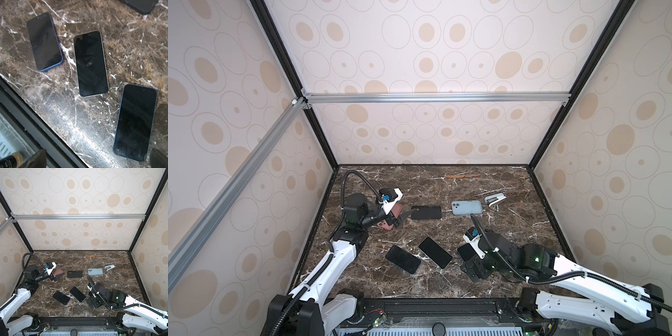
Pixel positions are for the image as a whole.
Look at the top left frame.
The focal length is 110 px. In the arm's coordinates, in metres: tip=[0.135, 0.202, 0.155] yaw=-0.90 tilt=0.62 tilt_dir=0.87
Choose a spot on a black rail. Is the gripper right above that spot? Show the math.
Black rail: pixel (29, 111)
Spot straight below the gripper: (106, 127)
Offset right in the image ≈ -0.190 m
Offset up in the image ≈ 0.034 m
Image right, in the arm's axes = (cos(yaw), sin(yaw)) = (cos(-0.90), sin(-0.90)) = (0.622, -0.783)
Image up, in the arm's axes = (-sin(yaw), cos(yaw)) = (0.783, 0.622)
Move = offset right * image right + offset up * image up = -0.190 * (0.622, -0.783) + 0.034 * (0.783, 0.622) = (-0.092, 0.170) m
Goal = tip + move = (0.135, 0.202) + (-0.092, 0.170) = (0.043, 0.372) m
Length of the move = sqrt((-0.092)^2 + 0.170^2) = 0.193 m
Lined up (within 0.02 m)? 0.193 >= 0.02, so no
